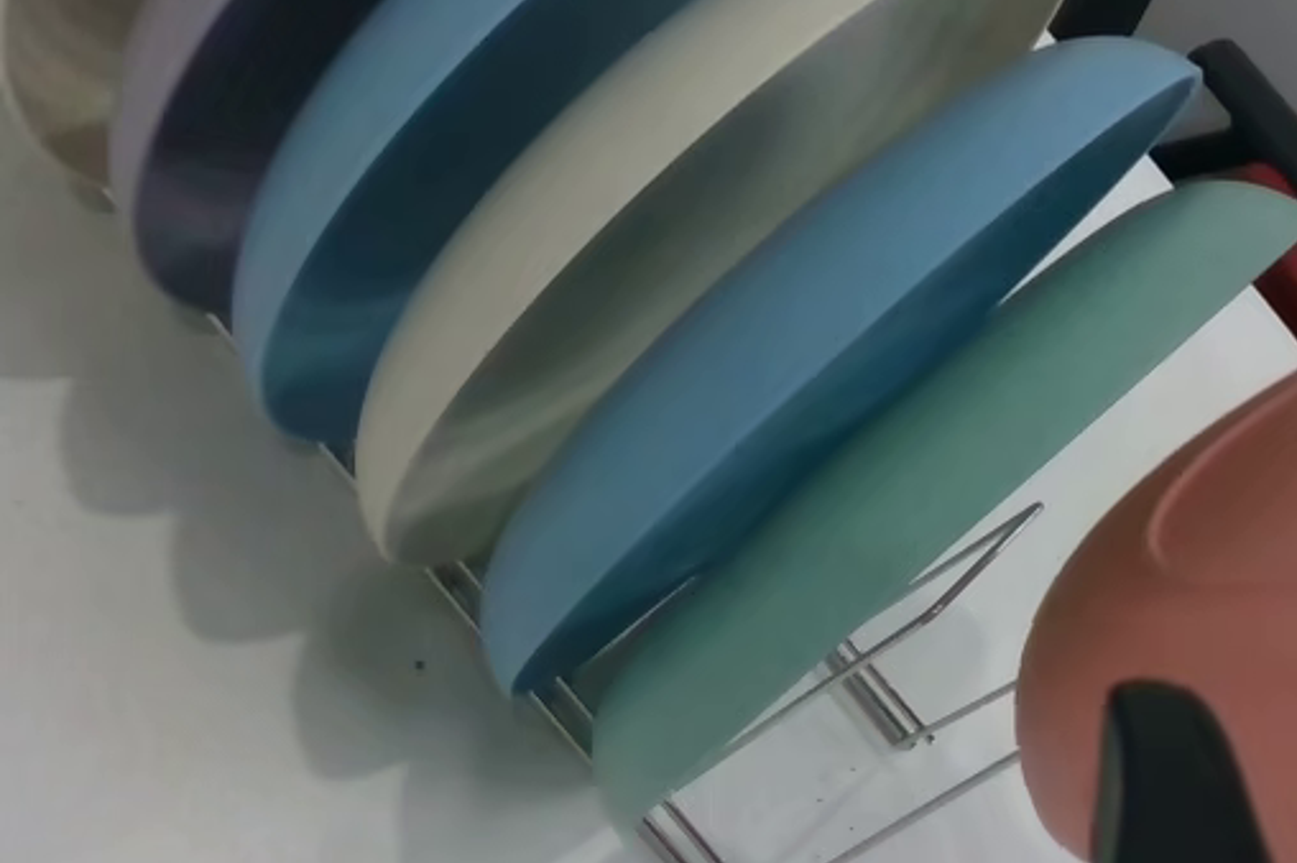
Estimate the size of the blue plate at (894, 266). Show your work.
Actual span ≈ 17.8 cm
Edge pixels: (483, 633), (1142, 44)
Apparent span = √((1142 - 483)² + (633 - 44)²) = 884 px
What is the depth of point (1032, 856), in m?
0.485
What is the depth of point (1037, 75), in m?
0.298
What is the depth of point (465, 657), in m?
0.390
